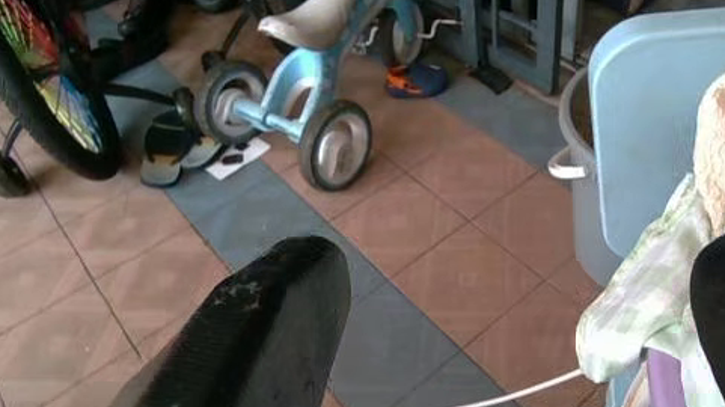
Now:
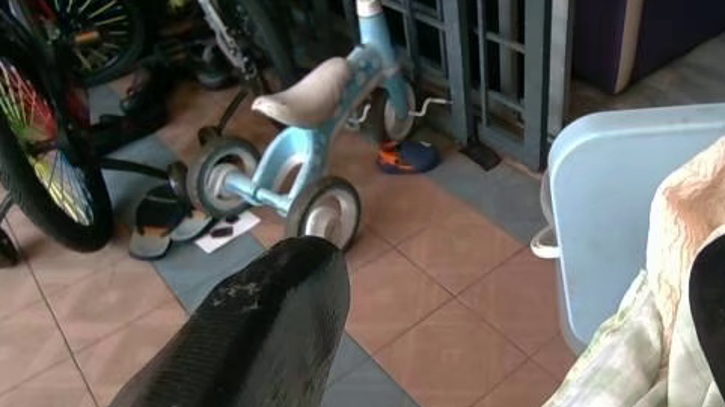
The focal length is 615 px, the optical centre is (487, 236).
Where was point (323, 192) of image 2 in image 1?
[334, 116]
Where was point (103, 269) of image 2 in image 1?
[116, 197]
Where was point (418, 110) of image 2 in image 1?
[426, 32]
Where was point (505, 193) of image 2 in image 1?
[517, 117]
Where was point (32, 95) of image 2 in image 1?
[29, 17]
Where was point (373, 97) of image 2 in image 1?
[379, 19]
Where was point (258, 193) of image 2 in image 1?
[267, 119]
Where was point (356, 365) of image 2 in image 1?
[374, 288]
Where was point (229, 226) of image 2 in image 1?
[239, 153]
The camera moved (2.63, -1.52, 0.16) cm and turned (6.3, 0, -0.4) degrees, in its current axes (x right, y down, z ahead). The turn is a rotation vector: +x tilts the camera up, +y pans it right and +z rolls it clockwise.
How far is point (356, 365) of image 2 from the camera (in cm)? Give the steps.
In image 1: (374, 288)
Lens distortion: small
With the camera's turn undone = (374, 288) rotated by (-6.3, 0, 0.4) degrees = (372, 356)
Parallax in x = 372 - 356 = 16 px
Pixels from centre = 372 - 487 = -115 px
Depth = (focal length · move right - pixels from centre · move ahead) / parallax = (615 · 2.63 - (-115) · 0.16) / 16 = (1617.45 - (-18.4)) / 16 = 1635.85 / 16 = 102.2 cm
